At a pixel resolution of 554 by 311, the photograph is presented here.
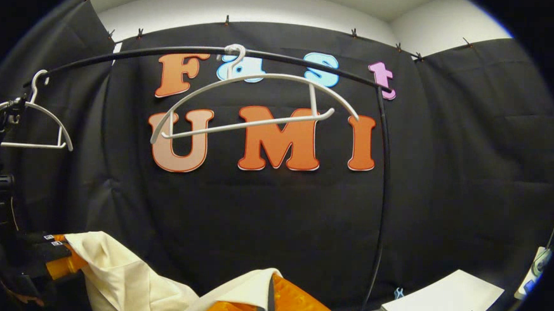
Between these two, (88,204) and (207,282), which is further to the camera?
(207,282)

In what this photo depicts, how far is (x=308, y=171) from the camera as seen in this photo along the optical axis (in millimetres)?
892

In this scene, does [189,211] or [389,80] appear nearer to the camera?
[189,211]

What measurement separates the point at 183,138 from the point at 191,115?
0.13 meters

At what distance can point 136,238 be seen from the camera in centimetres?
74.8

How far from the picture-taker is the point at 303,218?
33.86 inches

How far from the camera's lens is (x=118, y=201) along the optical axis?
28.34 inches

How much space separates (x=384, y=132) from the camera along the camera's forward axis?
0.51 m

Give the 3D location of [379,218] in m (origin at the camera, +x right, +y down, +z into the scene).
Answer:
(0.540, 0.354, 0.912)

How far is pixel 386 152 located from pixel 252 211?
0.60m

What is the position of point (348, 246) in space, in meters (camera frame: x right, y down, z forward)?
(0.363, 0.494, 0.865)

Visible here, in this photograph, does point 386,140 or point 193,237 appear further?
point 193,237

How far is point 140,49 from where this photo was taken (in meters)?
0.28

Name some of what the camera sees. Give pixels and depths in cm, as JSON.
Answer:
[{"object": "black rail", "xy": [160, 50], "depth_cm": 29.8}]

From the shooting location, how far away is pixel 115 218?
0.69 m

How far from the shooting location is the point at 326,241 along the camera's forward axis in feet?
2.81

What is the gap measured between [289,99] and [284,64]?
0.854ft

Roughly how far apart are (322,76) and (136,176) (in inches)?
44.54
